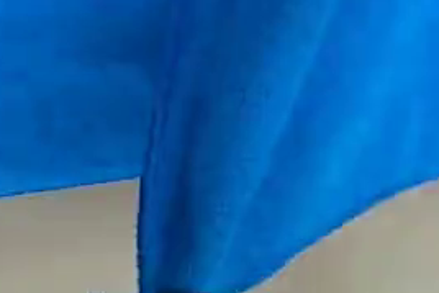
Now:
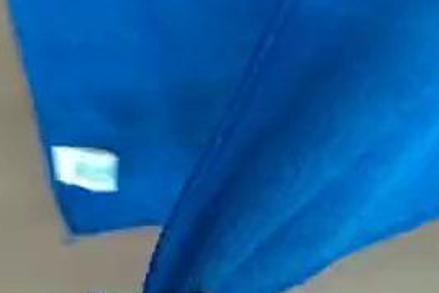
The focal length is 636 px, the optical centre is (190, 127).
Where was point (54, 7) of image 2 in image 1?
out of view
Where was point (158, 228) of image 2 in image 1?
out of view
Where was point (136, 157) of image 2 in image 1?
out of view
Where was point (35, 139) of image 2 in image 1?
out of view
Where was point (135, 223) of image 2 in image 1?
out of view
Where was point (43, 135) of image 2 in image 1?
out of view
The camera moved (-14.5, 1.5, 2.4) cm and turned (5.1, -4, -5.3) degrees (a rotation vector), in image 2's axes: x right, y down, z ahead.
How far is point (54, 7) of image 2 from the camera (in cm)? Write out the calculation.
In image 1: out of view, so can't triangulate
Depth ≈ 30.6 cm
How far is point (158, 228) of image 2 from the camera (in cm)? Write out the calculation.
In image 1: out of view, so can't triangulate
Depth ≈ 37.5 cm
